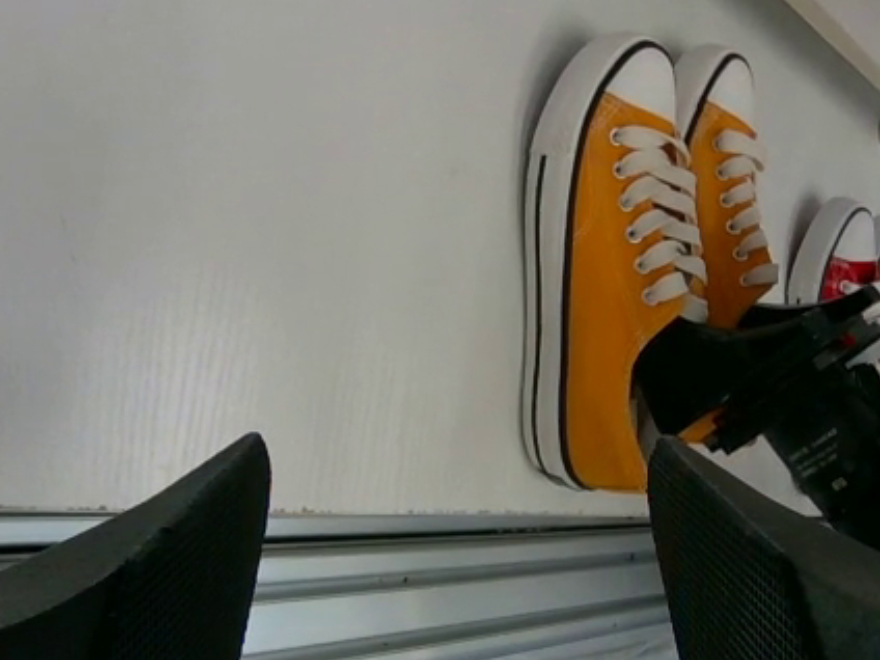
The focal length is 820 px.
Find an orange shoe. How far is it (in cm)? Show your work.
Location: (609, 200)
Endpoints: (612, 488), (617, 36)
Size in pixels = √((617 - 612)² + (488 - 36)²) = 452 px
Real size ≈ 24.1 cm
Distance = focal length × real size / size in pixels = 820 × 24.1 / 452 = 43.7 cm
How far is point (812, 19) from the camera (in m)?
0.539
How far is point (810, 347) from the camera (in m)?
0.399
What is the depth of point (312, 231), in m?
0.342
